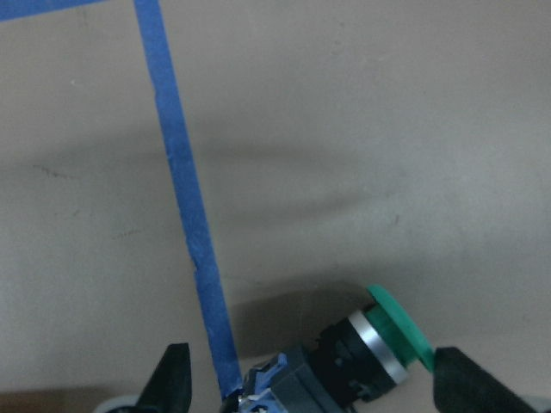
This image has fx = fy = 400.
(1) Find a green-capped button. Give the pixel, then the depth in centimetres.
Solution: (369, 352), 14.7 centimeters
